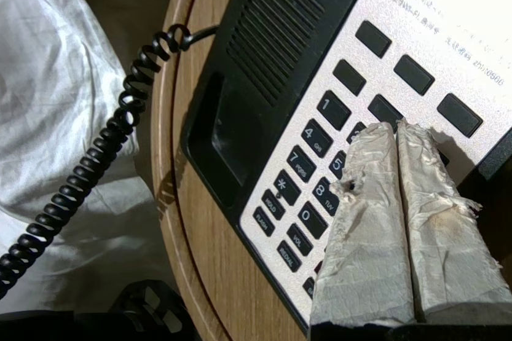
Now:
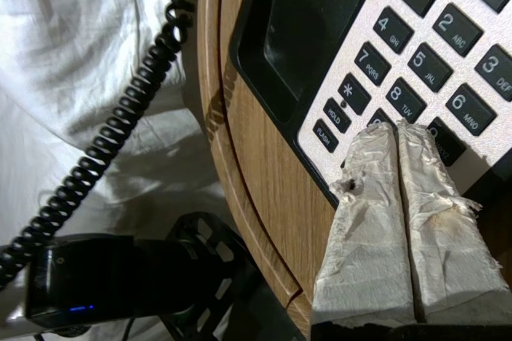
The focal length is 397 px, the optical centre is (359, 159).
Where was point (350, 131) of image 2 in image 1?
[286, 218]
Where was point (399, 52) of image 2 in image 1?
[319, 160]
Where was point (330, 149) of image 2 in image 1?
[268, 233]
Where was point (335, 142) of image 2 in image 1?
[272, 228]
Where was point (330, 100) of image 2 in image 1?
[267, 191]
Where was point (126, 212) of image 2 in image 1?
[68, 284]
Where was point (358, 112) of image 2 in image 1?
[291, 202]
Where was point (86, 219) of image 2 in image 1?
[21, 294]
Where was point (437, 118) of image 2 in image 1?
hidden
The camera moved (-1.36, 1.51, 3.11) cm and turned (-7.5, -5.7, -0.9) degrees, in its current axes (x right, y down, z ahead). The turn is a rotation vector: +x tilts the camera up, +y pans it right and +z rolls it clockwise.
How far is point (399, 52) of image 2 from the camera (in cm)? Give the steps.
Same point in image 1: (319, 160)
Lens distortion: small
Corrected for the turn = (319, 160) rotated by (7.5, 5.7, 0.9) degrees = (359, 108)
Shift in y = 108 - 52 = 56 px
Pixels from centre = 108 - 159 = -51 px
Depth = (focal length * move down - pixels from centre * move ahead) / shift = (397 * 1.51 - (-51) * 3.11) / 56 = (599.47 - (-158.61)) / 56 = 758.08 / 56 = 13.5 cm
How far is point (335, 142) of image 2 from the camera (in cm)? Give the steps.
Same point in image 1: (272, 228)
Lens distortion: small
Corrected for the turn = (272, 228) rotated by (7.5, 5.7, 0.9) degrees = (313, 174)
Shift in y = 174 - 142 = 32 px
Pixels from centre = 174 - 159 = 15 px
Depth = (focal length * move down - pixels from centre * move ahead) / shift = (397 * 1.51 - 15 * 3.11) / 32 = (599.47 - 46.65) / 32 = 552.82 / 32 = 17.3 cm
